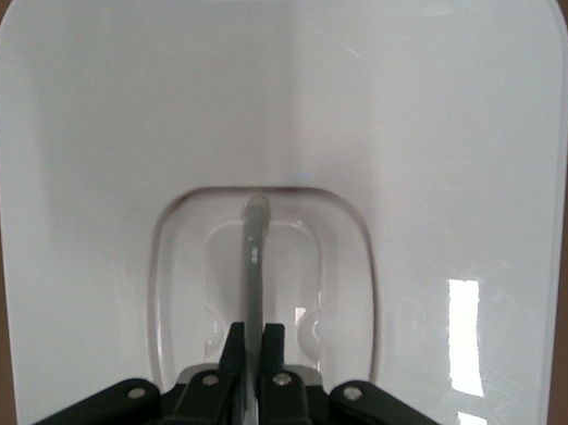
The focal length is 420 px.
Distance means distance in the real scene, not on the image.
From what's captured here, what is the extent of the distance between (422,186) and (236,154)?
0.342 feet

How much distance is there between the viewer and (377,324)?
0.24 meters

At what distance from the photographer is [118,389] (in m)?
0.12

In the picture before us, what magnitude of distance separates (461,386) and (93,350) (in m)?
0.22

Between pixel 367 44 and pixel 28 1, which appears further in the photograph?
pixel 28 1

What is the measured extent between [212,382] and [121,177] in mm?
164

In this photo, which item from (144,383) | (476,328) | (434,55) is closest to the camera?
(144,383)

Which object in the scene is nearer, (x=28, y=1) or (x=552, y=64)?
(x=552, y=64)

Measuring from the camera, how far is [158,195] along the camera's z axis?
0.25 meters

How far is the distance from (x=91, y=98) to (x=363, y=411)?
223mm

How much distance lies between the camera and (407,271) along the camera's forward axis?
23.7 cm

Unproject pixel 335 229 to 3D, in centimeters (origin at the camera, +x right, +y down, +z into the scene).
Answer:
(2.9, 1.0, 23.8)

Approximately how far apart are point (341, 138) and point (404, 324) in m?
0.11

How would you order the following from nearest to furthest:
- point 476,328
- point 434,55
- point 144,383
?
point 144,383 < point 434,55 < point 476,328

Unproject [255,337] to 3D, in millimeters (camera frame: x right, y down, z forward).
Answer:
(-12, 51, 174)

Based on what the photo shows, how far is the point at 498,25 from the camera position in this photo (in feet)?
0.72

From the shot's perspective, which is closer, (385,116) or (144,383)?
(144,383)

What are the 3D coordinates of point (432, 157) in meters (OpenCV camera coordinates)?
(0.080, -0.030, 0.227)

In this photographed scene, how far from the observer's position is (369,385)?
4.55 inches

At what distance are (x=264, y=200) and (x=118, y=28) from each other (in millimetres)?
129

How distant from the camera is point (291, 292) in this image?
0.789ft

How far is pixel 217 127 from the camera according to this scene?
0.773ft

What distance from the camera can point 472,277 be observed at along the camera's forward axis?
239 millimetres
